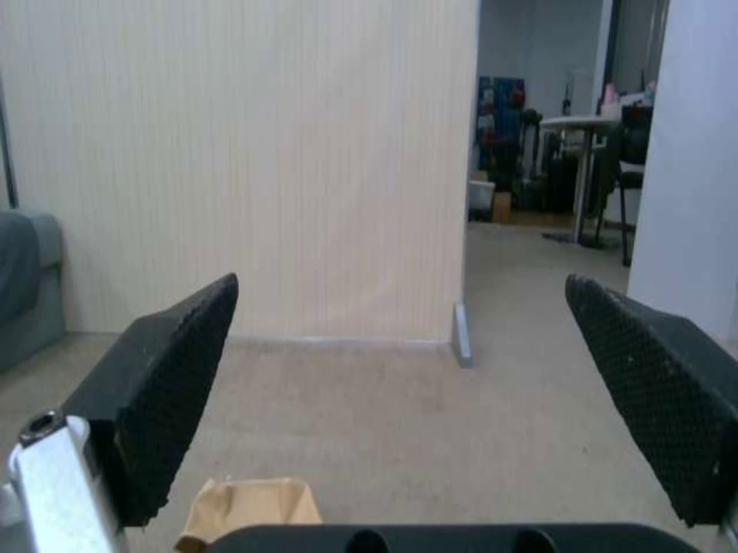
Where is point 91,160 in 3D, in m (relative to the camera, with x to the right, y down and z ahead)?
(-0.798, -0.255, 1.075)

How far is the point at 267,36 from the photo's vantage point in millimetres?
1018

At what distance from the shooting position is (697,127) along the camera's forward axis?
4.468ft

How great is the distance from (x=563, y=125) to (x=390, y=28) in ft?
8.368

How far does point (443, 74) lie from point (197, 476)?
3.057ft

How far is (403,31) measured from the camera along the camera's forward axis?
101.0 centimetres

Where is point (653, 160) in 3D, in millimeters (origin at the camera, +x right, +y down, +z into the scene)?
(1169, -361, 1513)

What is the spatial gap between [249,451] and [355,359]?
0.418 metres

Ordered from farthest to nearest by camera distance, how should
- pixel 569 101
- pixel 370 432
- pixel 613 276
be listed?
pixel 569 101 > pixel 613 276 > pixel 370 432

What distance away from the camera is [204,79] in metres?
1.040

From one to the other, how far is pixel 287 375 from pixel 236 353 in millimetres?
200

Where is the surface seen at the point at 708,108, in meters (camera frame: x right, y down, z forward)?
(1.223, -0.456, 1.329)

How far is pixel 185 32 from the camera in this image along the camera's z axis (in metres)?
1.013

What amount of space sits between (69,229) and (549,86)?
5.883m

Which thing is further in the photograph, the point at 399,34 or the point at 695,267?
the point at 695,267

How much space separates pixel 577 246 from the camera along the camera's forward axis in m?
2.827

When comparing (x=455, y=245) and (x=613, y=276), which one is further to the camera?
(x=613, y=276)

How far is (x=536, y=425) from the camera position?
2.673 feet

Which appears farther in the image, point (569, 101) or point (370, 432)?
point (569, 101)

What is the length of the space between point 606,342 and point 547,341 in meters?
1.270

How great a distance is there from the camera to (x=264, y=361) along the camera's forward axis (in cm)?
106.1

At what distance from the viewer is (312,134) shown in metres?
1.075

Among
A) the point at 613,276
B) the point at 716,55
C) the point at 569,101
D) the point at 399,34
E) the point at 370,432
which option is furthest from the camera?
the point at 569,101
